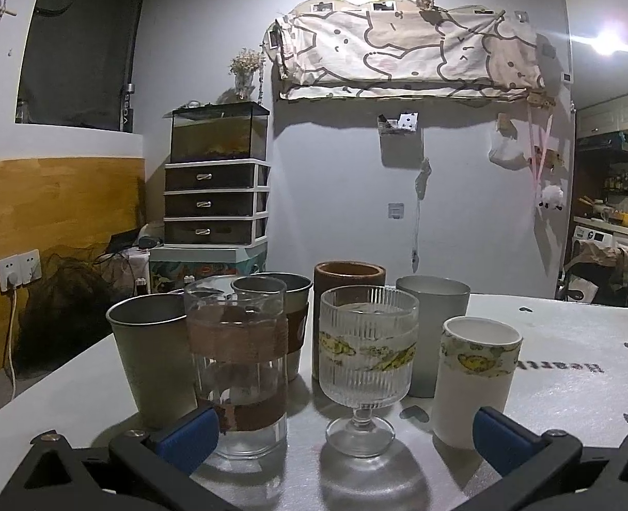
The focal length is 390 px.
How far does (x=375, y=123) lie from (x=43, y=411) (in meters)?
1.28

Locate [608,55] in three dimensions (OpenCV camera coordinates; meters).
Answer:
(1.677, -1.311, 1.571)

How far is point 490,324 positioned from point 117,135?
4.790 feet

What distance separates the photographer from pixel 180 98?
141.3 cm

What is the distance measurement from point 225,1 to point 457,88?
0.99 m

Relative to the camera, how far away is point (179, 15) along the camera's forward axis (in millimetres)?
1359

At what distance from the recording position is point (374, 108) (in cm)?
129.8

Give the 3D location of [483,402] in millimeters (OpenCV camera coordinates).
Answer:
(126, 106, 252)

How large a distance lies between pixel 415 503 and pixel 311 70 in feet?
4.42

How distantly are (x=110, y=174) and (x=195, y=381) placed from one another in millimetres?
1280

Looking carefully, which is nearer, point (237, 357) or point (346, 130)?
point (237, 357)

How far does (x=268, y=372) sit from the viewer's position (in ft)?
0.85

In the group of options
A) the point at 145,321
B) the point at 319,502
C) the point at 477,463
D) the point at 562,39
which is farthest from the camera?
the point at 562,39

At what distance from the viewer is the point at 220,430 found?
260mm

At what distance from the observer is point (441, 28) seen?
117.9 cm

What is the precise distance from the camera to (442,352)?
0.27m

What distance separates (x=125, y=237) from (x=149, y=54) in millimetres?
808

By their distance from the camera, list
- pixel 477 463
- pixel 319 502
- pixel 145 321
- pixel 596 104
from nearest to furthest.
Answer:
pixel 319 502 < pixel 477 463 < pixel 145 321 < pixel 596 104

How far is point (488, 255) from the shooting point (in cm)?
130.3

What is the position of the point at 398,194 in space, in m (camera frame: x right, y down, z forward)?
(0.295, -0.222, 1.339)

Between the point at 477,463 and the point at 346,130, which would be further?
the point at 346,130

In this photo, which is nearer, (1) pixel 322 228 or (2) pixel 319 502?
(2) pixel 319 502

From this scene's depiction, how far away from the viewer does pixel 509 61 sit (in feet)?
3.71
